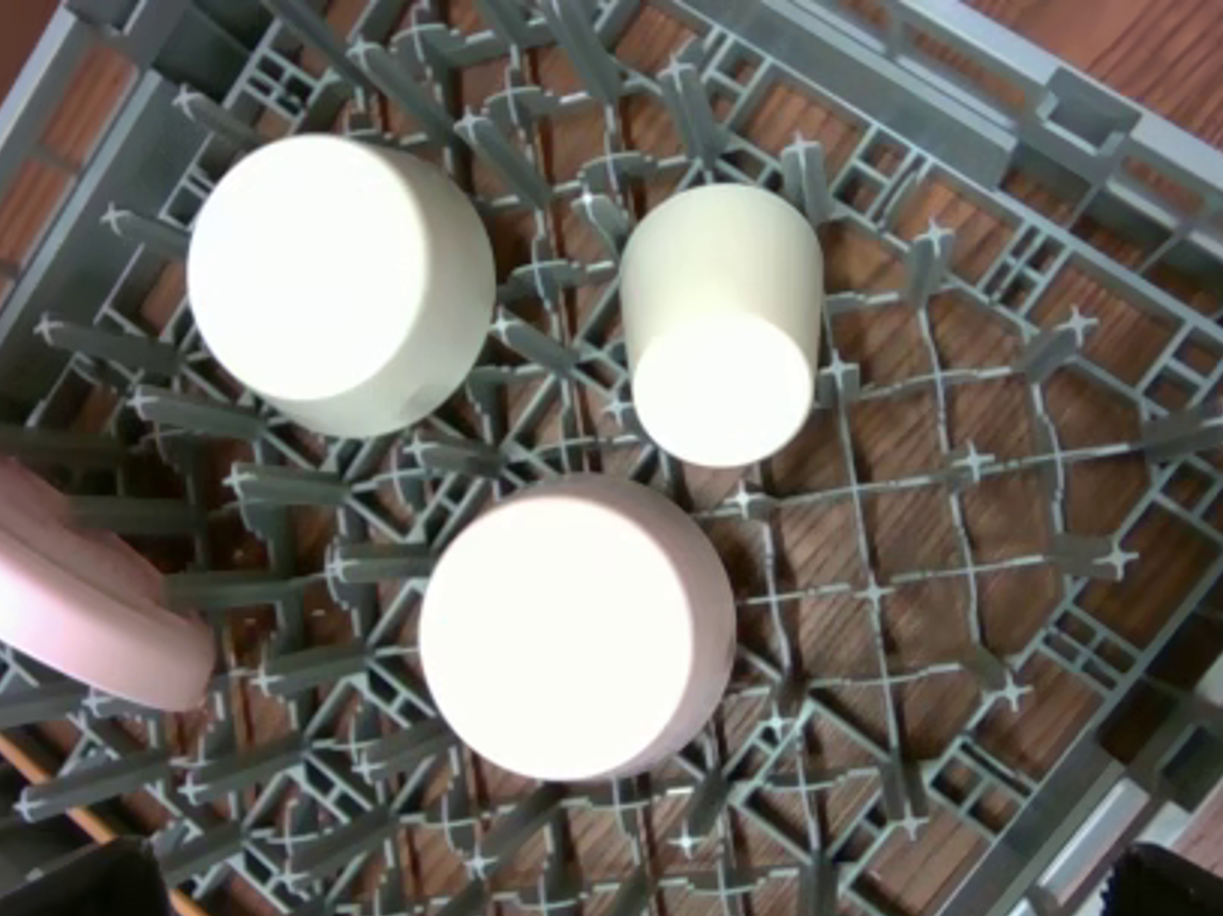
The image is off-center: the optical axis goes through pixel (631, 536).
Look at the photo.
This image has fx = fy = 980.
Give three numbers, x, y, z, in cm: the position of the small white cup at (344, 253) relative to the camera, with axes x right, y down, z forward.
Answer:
(-10.5, -10.3, 35.4)
